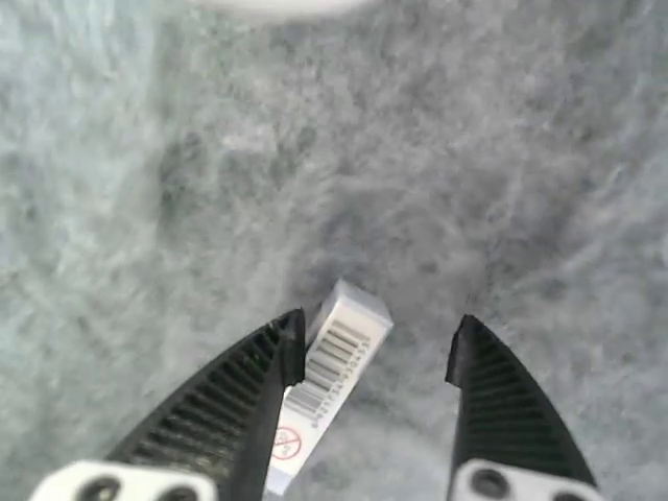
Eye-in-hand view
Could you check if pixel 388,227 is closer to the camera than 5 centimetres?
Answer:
No
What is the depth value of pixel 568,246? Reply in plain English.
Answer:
Maybe 12.6 centimetres.
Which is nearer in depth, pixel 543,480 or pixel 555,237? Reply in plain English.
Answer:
Pixel 543,480, by the look of it.
